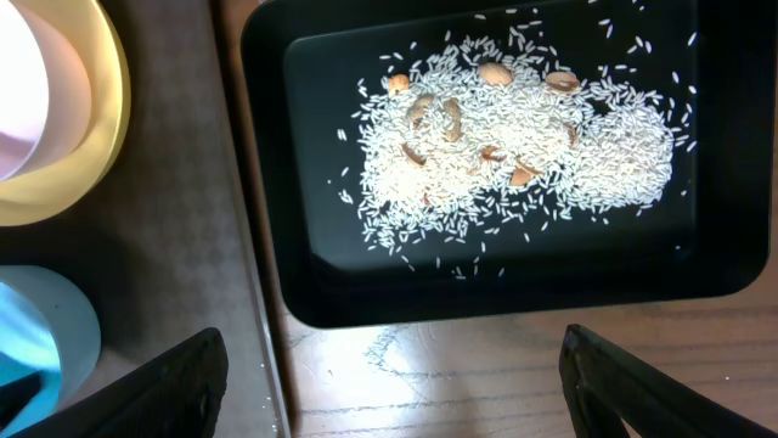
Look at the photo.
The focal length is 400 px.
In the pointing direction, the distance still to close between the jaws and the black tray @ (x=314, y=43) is 19.5 cm.
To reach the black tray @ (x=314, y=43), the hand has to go left.
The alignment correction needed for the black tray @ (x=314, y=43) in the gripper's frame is 4.6 cm to the left and 6.8 cm up.
